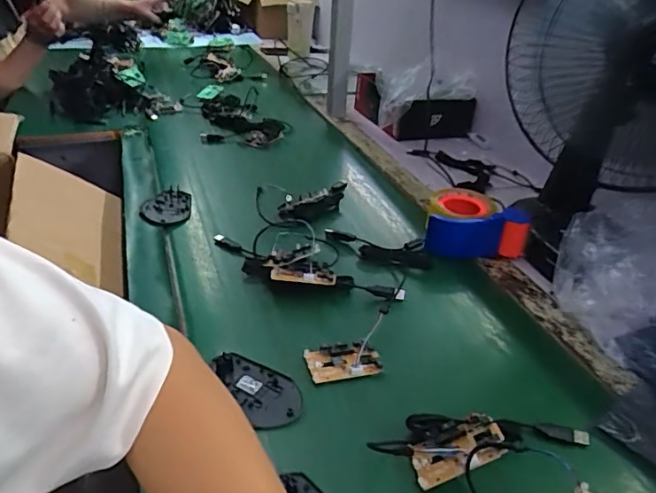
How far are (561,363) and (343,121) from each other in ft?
2.765

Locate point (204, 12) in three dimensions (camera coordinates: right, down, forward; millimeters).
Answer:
(-502, -952, 2119)

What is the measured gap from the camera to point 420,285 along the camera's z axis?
27.68 inches

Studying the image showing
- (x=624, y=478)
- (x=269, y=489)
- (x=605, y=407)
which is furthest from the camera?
(x=605, y=407)

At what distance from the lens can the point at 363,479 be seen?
17.53 inches

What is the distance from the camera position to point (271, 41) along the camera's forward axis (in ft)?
6.643

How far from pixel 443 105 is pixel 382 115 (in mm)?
143

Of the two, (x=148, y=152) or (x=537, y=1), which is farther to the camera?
(x=148, y=152)

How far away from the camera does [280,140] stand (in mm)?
1101

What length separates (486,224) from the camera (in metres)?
0.751

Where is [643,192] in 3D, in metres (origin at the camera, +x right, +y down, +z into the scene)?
(0.410, -0.070, 0.676)

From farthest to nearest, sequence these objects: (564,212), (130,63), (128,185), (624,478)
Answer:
(130,63) > (128,185) > (564,212) > (624,478)

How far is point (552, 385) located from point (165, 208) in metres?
0.608

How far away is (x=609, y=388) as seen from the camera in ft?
1.807

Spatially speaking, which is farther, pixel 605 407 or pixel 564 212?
pixel 564 212

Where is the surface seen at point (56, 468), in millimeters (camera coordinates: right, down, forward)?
(-151, 124, 289)

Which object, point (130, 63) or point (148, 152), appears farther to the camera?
point (130, 63)

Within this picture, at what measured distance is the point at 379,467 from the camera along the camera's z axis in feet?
1.488

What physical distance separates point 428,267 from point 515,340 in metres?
0.169

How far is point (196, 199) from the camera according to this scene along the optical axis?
2.812 feet

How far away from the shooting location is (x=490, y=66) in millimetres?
1141

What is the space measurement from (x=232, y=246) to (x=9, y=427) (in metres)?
0.497

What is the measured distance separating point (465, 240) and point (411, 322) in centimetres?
19.2
